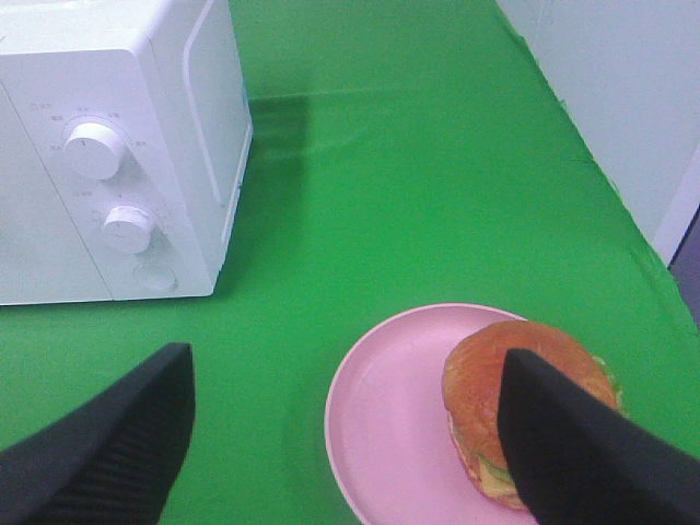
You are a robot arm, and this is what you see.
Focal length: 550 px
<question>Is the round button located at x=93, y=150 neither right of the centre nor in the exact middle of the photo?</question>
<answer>yes</answer>
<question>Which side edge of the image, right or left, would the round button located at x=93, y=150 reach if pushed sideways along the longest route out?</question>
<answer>right</answer>
